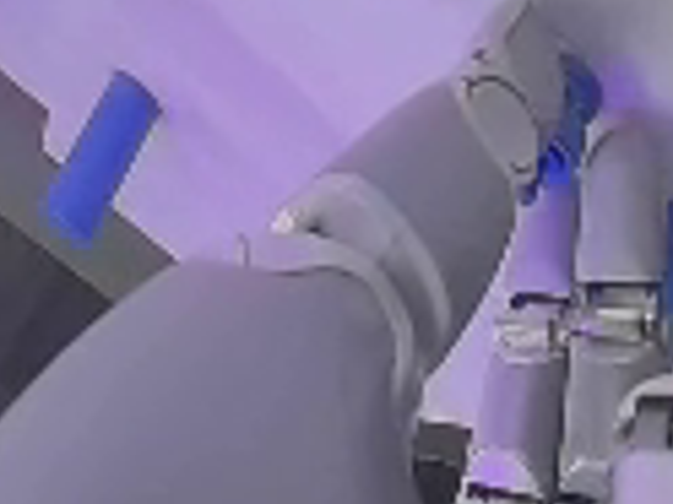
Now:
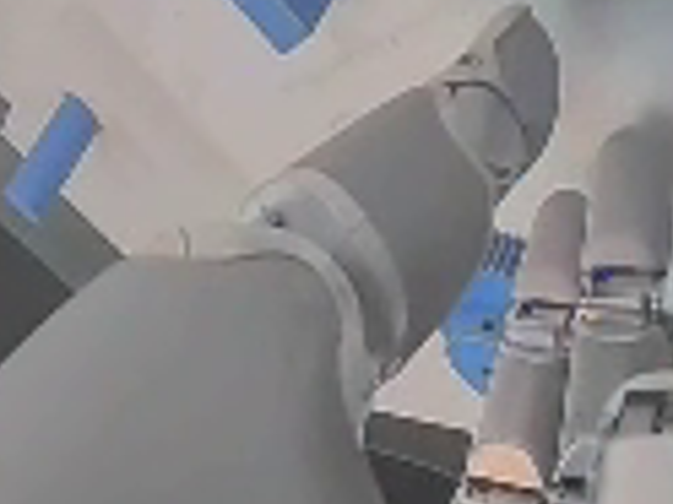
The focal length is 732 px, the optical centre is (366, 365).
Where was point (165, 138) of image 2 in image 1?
[251, 111]
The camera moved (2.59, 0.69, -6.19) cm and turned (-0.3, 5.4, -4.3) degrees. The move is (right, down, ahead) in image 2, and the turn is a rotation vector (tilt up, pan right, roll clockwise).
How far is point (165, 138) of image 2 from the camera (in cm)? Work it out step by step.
Match in image 1: (251, 111)
Lens distortion: too large to triangulate
Depth ~ 23.3 cm
